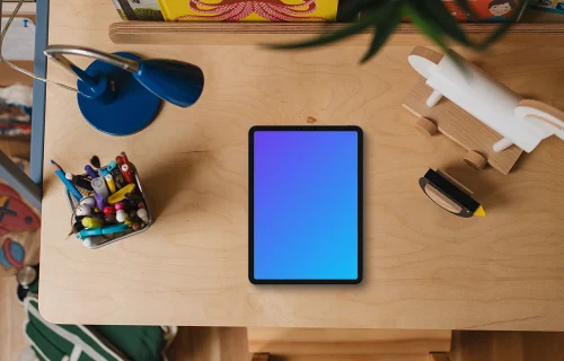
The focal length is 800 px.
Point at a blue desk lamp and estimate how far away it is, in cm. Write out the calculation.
Position in the image: (128, 87)
Opposite edges: (45, 54), (201, 94)
Span in the image = √((201 − 45)² + (94 − 54)²) = 161 px
Actual span ≈ 24.5 cm
Depth = focal length × actual span ÷ span in the image = 800 × 24.5 ÷ 161 = 121.7 cm
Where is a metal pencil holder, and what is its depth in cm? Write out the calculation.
Position in the image: (116, 236)
Opposite edges: (82, 241), (148, 205)
Span in the image = √((148 − 82)² + (241 − 205)²) = 75 px
Actual span ≈ 11.0 cm
Depth = focal length × actual span ÷ span in the image = 800 × 11.0 ÷ 75 = 117.3 cm
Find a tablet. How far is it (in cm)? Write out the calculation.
Position in the image: (305, 204)
Opposite edges: (305, 283), (306, 126)
Span in the image = √((306 − 305)² + (283 − 126)²) = 157 px
Actual span ≈ 24.1 cm
Depth = focal length × actual span ÷ span in the image = 800 × 24.1 ÷ 157 = 122.8 cm
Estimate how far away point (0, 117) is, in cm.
177.5
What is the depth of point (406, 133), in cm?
123.7
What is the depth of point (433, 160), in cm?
123.3
